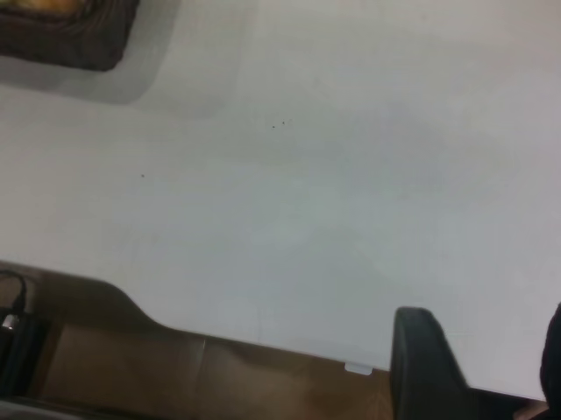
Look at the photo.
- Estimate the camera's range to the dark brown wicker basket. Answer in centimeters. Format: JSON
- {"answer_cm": 38.3}
